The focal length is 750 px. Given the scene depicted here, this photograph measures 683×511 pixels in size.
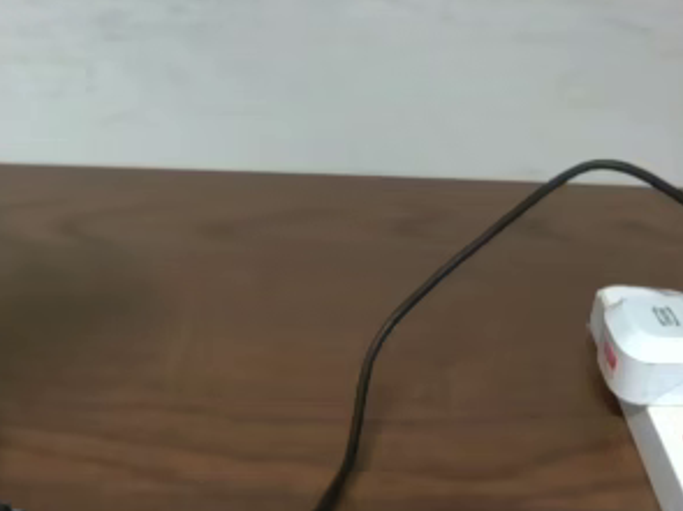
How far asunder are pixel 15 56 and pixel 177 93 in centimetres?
12.7

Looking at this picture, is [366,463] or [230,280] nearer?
[366,463]

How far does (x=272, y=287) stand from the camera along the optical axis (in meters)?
0.468

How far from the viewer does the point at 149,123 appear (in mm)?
616

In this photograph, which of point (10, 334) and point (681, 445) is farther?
point (10, 334)

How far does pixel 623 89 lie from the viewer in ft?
1.876

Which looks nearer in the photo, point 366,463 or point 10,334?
point 366,463

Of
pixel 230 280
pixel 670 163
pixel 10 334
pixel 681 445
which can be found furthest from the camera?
pixel 670 163

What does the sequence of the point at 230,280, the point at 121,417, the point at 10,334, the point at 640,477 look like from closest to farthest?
the point at 640,477 → the point at 121,417 → the point at 10,334 → the point at 230,280

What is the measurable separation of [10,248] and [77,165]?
0.472 ft

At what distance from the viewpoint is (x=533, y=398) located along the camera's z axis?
14.68 inches

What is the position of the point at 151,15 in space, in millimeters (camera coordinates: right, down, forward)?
(-141, -179, 576)

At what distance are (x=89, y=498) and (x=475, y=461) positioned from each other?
0.554 ft

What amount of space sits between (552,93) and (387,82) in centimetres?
12.7

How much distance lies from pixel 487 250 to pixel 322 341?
0.502 feet

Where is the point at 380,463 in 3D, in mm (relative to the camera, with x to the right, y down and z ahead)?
(18, 94, 334)

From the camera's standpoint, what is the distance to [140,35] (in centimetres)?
58.5

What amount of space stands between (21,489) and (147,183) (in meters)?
0.326

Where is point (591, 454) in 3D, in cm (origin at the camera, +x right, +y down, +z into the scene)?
(11.5, 9.2, 33.7)

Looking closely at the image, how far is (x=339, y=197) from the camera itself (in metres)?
0.586

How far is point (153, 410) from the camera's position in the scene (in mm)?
368

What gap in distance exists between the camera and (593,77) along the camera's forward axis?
0.570 meters

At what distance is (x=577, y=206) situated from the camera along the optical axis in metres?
0.571
